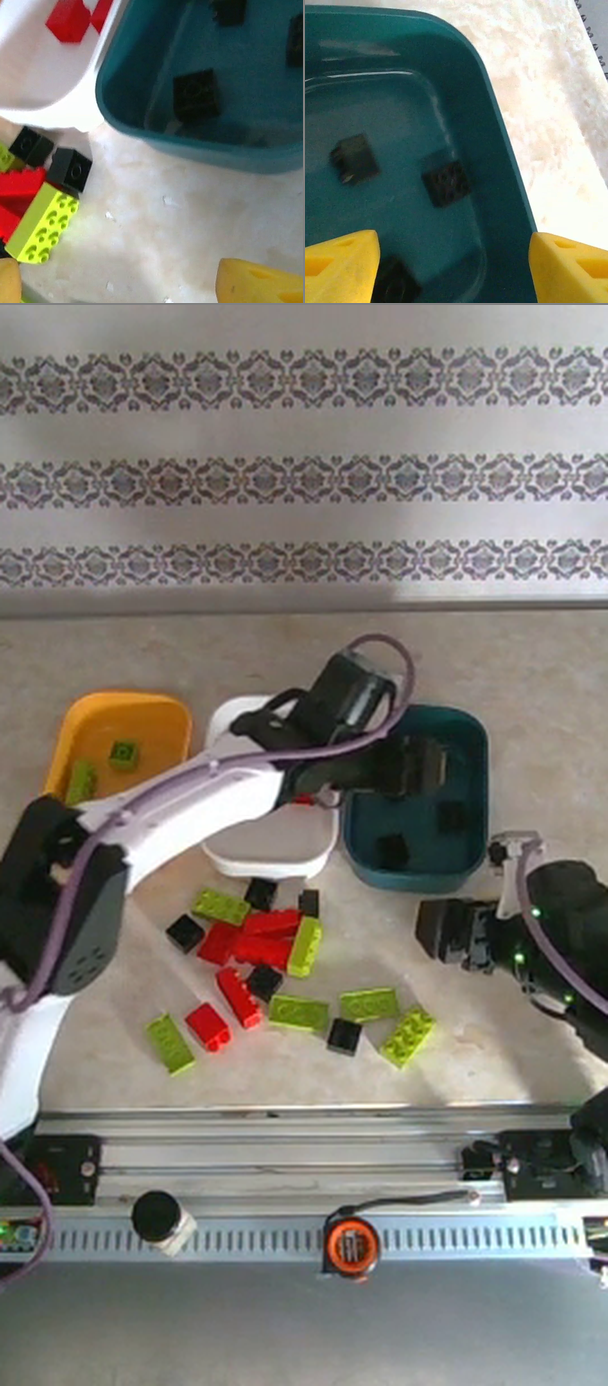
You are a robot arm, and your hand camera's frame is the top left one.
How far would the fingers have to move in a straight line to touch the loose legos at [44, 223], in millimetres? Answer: approximately 171 mm
